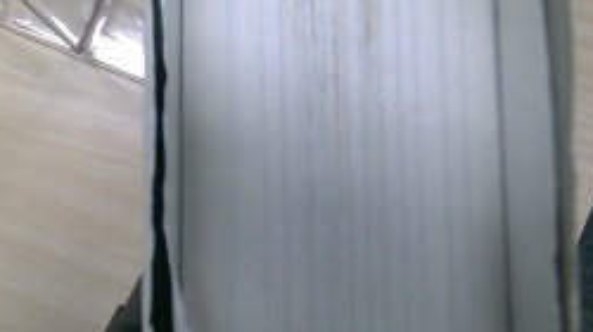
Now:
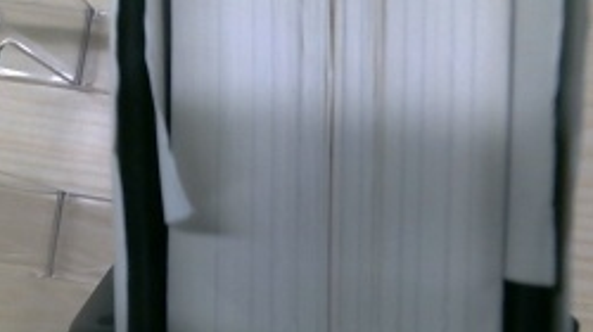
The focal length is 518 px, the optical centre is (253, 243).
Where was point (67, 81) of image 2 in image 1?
out of view
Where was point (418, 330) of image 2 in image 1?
out of view
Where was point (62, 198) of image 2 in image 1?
out of view
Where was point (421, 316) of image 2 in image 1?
out of view
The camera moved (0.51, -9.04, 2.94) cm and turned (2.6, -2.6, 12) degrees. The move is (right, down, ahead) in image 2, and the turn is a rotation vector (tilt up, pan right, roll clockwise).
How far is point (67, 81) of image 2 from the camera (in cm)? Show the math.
In image 1: out of view, so can't triangulate
Estimated depth: about 27.3 cm
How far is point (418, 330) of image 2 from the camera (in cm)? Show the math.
In image 1: out of view, so can't triangulate
Estimated depth: about 6.8 cm
